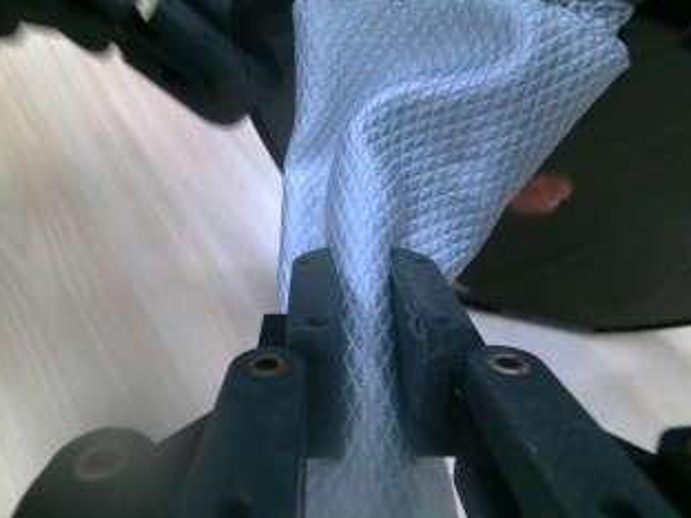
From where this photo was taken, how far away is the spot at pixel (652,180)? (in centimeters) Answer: Looks like 14.0 cm.
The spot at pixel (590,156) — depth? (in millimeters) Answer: It's 136 mm away.
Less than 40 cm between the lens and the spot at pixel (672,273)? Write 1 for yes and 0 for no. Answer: 1
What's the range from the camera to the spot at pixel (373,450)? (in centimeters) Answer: Roughly 8.0 cm from the viewpoint.
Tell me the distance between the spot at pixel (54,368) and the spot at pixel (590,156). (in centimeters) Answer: I get 22.6 cm.
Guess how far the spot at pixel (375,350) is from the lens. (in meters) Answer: About 0.085 m.
